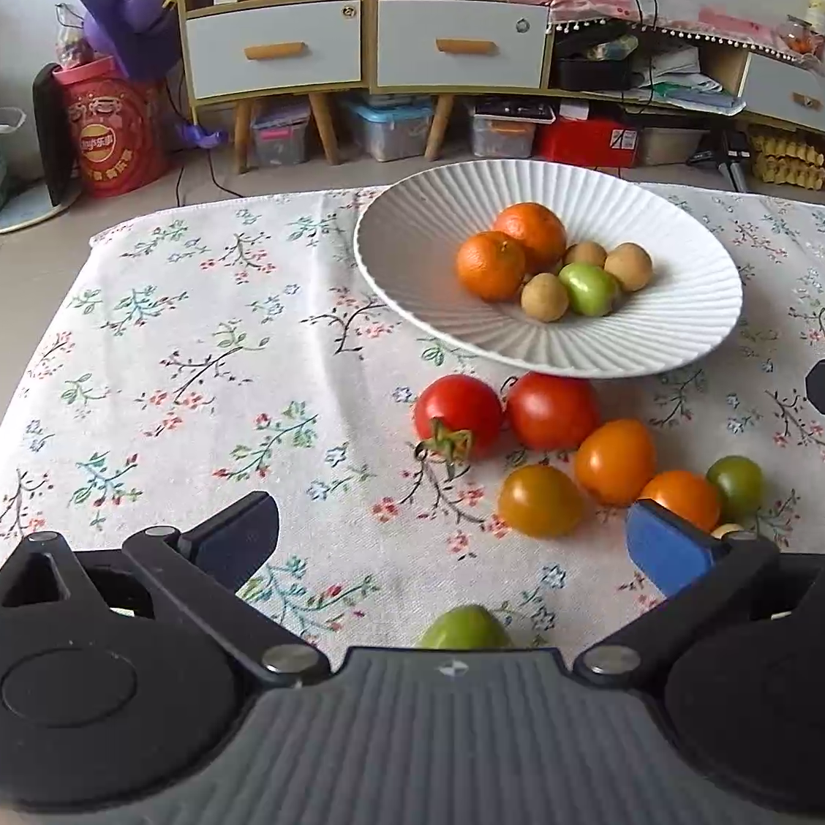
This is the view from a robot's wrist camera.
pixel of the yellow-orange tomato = 540,500
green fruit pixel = 588,288
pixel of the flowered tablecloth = 191,387
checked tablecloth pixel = not in this picture
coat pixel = can't see any coat
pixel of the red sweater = not in this picture
